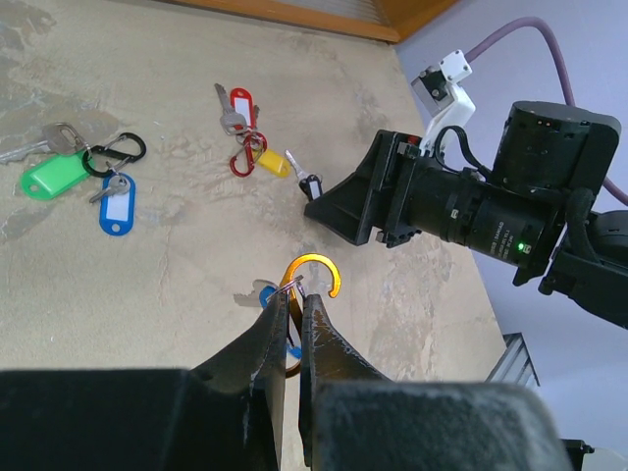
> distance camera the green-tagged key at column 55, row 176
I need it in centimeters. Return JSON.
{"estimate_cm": 25.4}
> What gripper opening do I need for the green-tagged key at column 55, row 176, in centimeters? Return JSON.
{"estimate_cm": 2.3}
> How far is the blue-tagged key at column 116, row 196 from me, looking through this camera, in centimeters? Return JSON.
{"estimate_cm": 27.8}
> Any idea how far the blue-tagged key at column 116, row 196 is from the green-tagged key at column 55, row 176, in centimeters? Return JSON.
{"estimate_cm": 3.9}
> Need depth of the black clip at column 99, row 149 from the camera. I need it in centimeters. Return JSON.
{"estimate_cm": 27.5}
